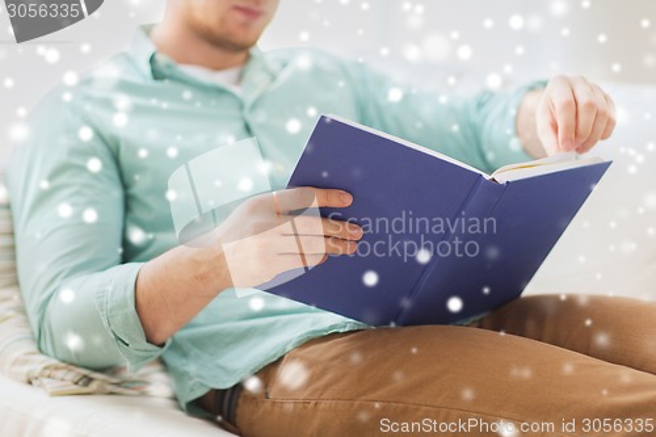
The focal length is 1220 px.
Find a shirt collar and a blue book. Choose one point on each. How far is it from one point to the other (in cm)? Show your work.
Shirt collar: pixel (169, 68), depth ≈ 136.1 cm
Blue book: pixel (430, 226), depth ≈ 103.6 cm
Offset across the image ≈ 31.6 cm
Depth offset = 136.1 - 103.6 = 32.5 cm
Total distance = √(offset across the image² + depth offset²) = √(31.6² + 32.5²) = 45.3 cm
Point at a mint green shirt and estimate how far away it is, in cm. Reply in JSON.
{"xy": [130, 213], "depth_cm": 129.5}
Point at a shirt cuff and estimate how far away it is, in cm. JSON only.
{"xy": [126, 318], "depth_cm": 113.0}
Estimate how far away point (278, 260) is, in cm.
105.2
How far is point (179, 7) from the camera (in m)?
1.41
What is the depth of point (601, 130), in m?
1.23
